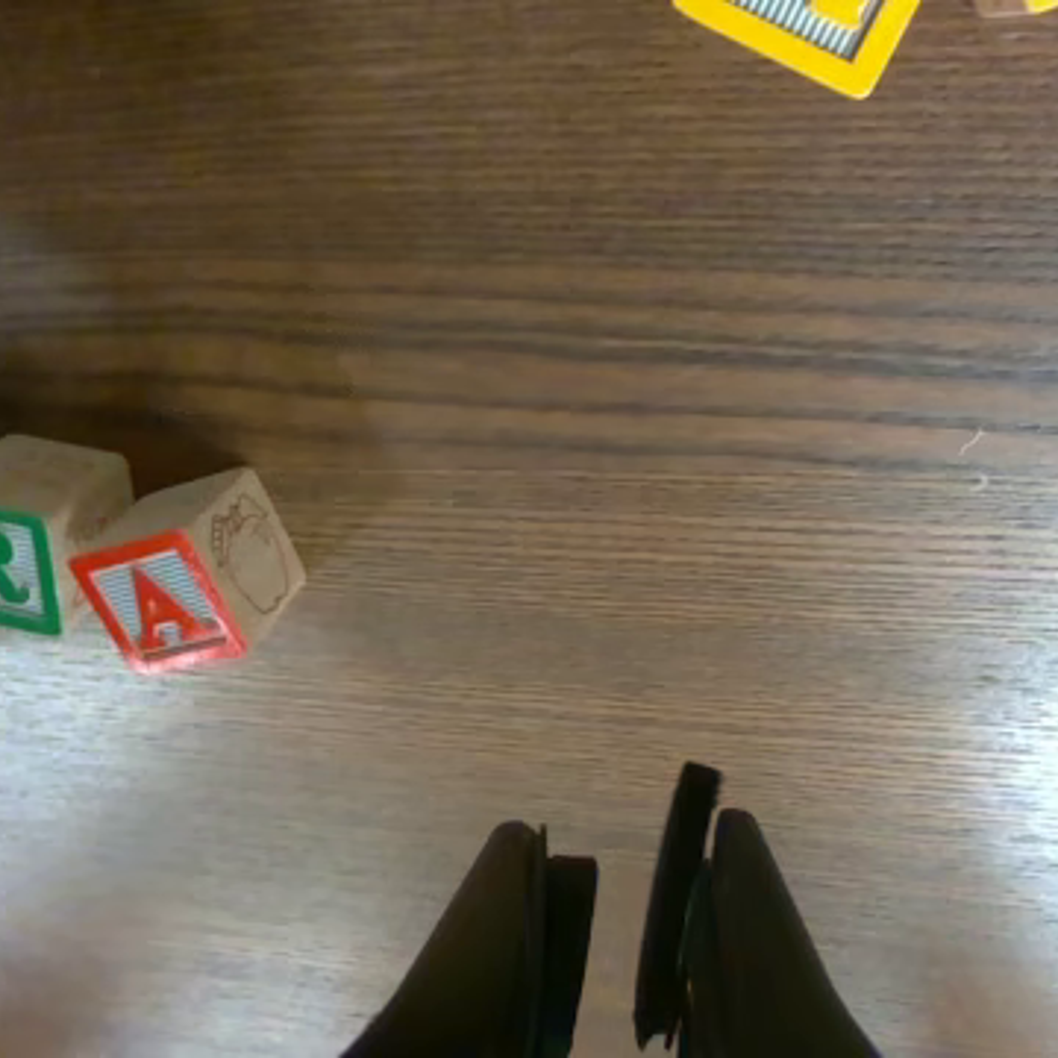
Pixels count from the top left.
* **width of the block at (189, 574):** 40 millimeters
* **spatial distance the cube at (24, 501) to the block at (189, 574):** 38 millimeters
